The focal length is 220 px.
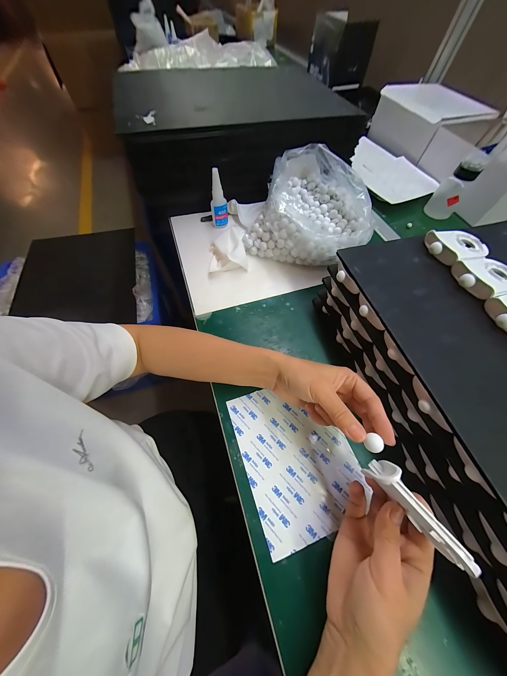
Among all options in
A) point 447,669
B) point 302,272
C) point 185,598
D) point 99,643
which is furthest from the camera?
point 302,272

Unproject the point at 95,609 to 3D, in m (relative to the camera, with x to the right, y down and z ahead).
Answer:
(-0.120, 0.207, 0.164)

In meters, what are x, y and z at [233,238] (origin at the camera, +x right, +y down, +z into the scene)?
(-0.040, -0.202, 0.438)

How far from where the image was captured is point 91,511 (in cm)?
19.5

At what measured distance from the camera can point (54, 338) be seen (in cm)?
21.2

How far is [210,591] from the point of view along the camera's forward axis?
409 mm

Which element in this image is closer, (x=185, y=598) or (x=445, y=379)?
(x=445, y=379)

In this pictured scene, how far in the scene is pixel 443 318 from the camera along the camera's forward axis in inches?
9.88

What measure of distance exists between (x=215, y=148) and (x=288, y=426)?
20.55 inches

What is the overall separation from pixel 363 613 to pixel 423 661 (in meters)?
0.12

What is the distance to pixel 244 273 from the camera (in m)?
0.42

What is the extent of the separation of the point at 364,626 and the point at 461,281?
13.95 inches

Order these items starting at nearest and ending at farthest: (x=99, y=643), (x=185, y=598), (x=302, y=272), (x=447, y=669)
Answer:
(x=99, y=643)
(x=447, y=669)
(x=185, y=598)
(x=302, y=272)

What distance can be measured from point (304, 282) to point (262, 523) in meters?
0.38

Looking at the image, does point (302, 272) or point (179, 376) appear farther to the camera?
point (302, 272)

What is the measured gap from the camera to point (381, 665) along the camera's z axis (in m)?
0.16

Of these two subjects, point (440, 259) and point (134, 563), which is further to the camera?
point (440, 259)

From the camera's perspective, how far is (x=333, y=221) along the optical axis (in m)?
0.44

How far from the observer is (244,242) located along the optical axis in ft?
1.44

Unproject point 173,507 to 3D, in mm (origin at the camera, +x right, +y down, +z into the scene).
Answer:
(-112, 235, 300)

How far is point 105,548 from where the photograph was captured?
19.0 cm

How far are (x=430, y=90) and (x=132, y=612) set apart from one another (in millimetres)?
1368

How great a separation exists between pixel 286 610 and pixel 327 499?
104mm
